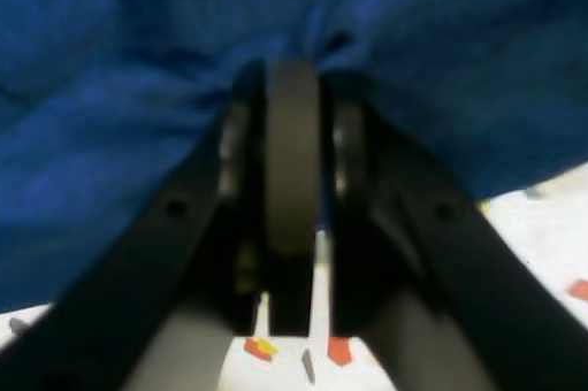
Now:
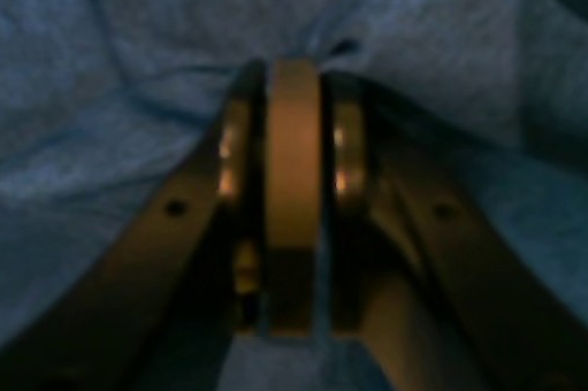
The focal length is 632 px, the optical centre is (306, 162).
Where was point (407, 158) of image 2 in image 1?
on the gripper
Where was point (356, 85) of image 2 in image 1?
on the gripper
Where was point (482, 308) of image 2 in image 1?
on the gripper
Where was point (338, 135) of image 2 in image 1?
on the gripper
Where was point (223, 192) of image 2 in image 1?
on the gripper
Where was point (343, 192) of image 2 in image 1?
on the gripper
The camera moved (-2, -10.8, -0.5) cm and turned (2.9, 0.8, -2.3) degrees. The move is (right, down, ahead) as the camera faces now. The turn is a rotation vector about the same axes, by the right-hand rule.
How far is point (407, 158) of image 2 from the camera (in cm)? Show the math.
Same point in image 1: it moves with the camera, so can't triangulate
Estimated depth ≈ 9.2 cm
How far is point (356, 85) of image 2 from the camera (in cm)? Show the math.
Same point in image 1: it moves with the camera, so can't triangulate
Estimated depth ≈ 10.6 cm
